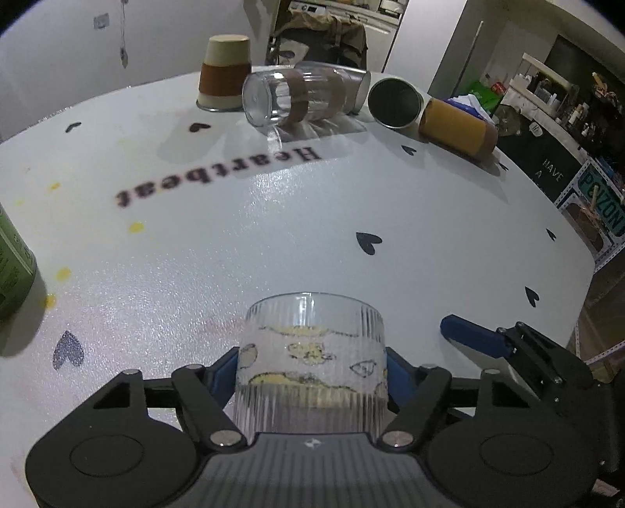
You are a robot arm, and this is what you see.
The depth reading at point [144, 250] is 0.197 meters.
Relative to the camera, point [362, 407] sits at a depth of 0.100 meters.
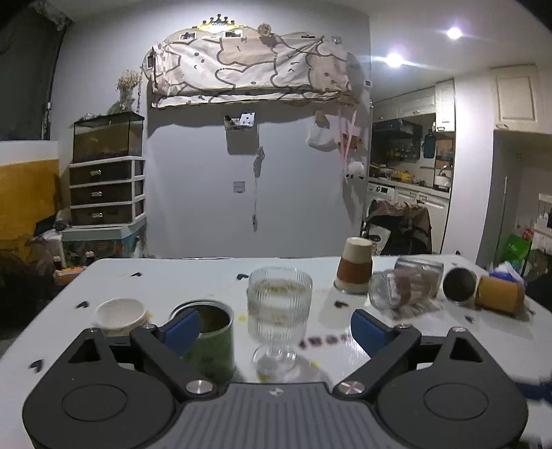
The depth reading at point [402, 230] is 1.340 meters.
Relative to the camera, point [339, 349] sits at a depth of 0.351 meters.
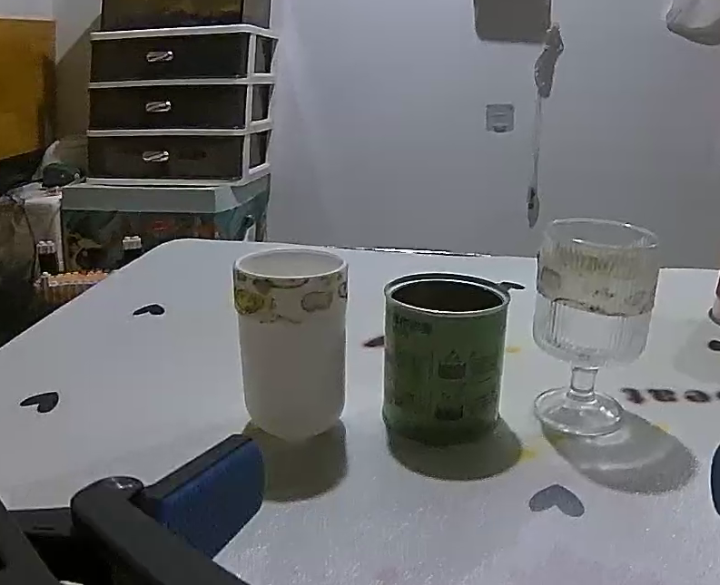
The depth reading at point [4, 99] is 1.251 meters.
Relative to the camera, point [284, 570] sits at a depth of 0.284 meters.
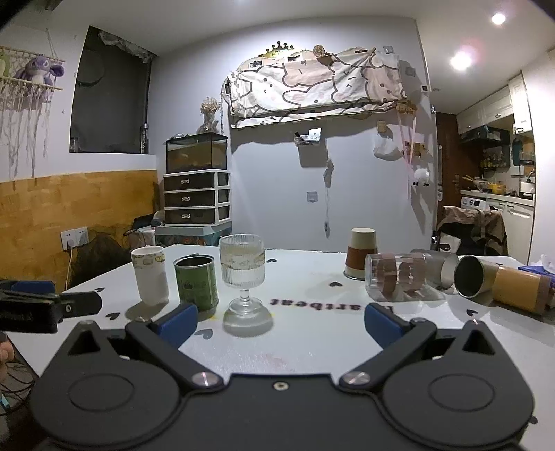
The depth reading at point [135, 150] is 1.409 meters.
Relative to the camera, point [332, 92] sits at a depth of 1.146 meters.
